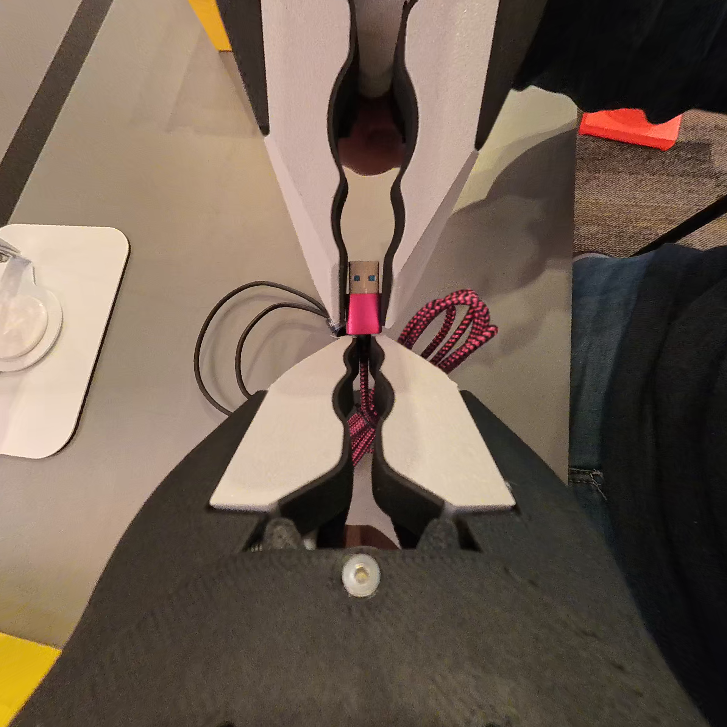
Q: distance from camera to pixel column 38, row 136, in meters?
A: 0.355
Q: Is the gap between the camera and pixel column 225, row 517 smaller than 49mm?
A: nope
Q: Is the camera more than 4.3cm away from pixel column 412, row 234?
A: yep
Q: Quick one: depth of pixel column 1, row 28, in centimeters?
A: 40.6
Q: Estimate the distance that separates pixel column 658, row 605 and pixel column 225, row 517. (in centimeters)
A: 28.5
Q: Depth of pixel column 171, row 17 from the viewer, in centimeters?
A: 37.7
